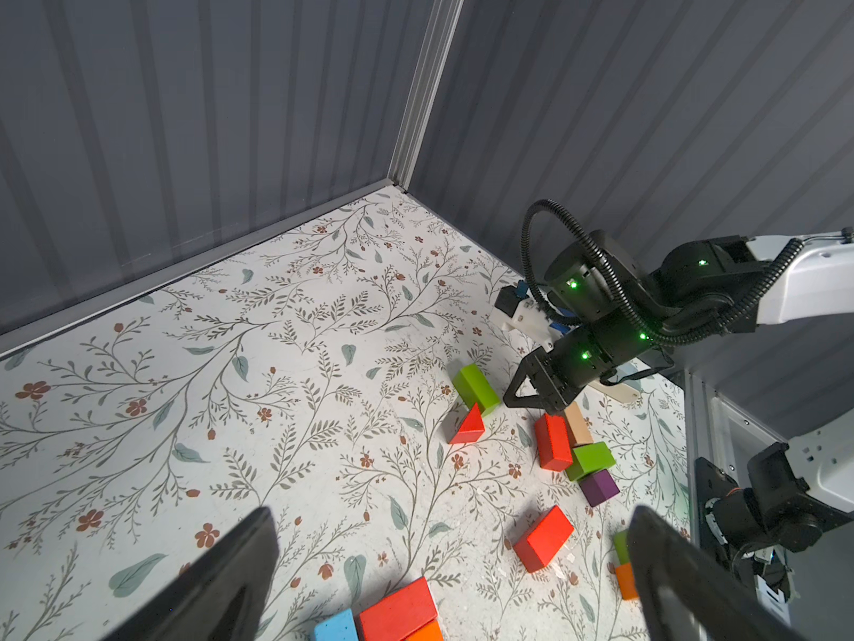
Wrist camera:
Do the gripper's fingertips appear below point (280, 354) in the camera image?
yes
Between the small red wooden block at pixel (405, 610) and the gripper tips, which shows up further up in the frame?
the gripper tips
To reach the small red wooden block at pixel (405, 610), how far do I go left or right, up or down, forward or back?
left 0.035 m, down 0.234 m and forward 0.094 m
